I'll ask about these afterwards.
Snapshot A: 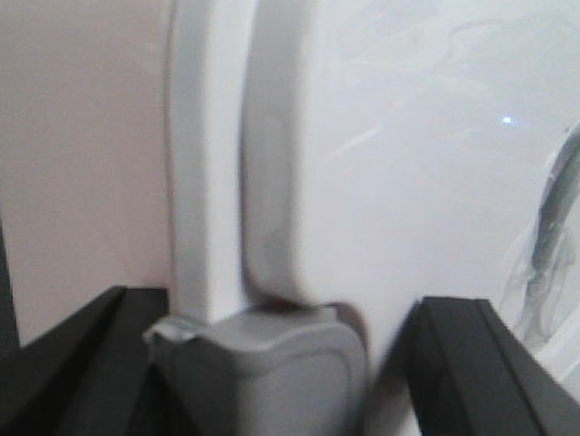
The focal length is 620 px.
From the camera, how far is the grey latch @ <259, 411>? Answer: ~3.3 inches
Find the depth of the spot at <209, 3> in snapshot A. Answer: ~3.1 inches
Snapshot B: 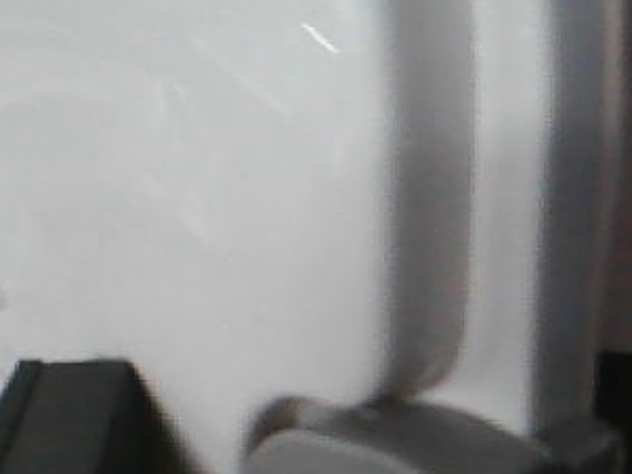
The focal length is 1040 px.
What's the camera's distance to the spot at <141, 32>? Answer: ~3.7 inches
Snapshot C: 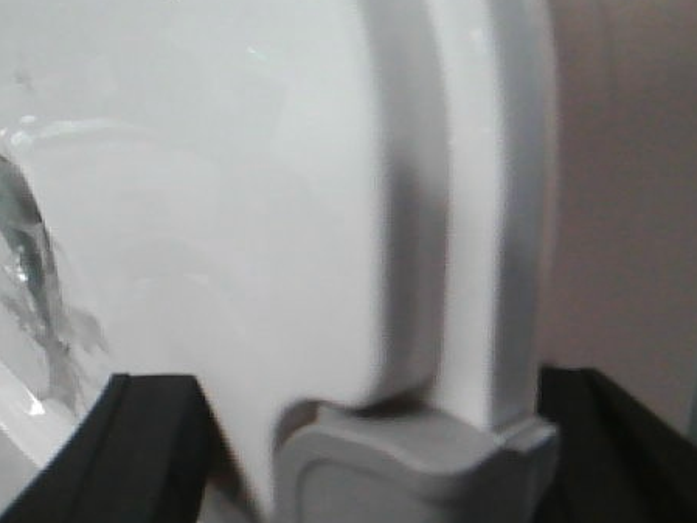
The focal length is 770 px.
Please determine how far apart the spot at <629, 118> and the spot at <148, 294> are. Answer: ~3.2 inches
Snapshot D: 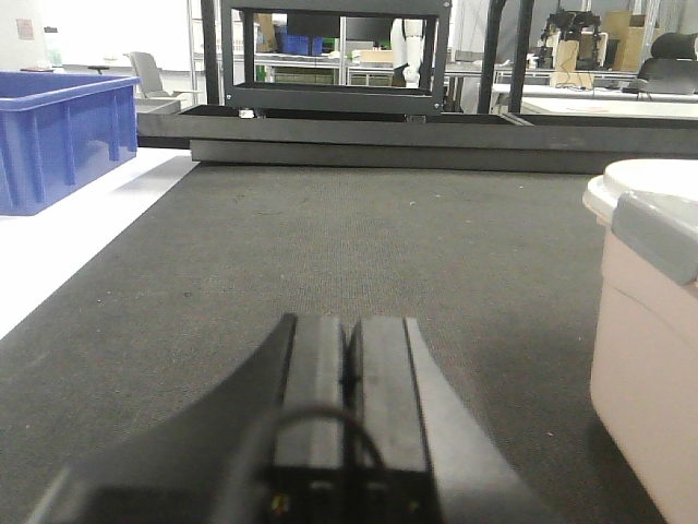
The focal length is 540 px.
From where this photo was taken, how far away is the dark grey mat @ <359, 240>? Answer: ~25.1 inches
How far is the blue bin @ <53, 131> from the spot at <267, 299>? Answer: ~19.7 inches
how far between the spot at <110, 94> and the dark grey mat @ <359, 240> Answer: ~22.0 inches
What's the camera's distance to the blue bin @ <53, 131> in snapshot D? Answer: ~30.8 inches
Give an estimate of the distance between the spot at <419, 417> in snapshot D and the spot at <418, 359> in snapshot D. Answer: ~0.7 inches
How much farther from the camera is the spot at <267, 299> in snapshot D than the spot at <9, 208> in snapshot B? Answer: 14.1 inches
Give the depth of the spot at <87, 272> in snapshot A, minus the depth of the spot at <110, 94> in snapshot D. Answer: -31.9 inches
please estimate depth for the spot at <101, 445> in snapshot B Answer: ~3.7 inches
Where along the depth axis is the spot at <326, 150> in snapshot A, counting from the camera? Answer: ~3.4 inches
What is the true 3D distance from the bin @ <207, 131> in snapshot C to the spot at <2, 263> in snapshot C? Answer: ~3.6 inches
